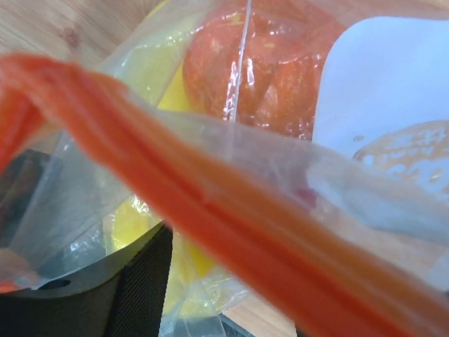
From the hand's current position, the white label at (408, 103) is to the right.
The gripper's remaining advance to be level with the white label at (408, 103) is 7.0 cm.
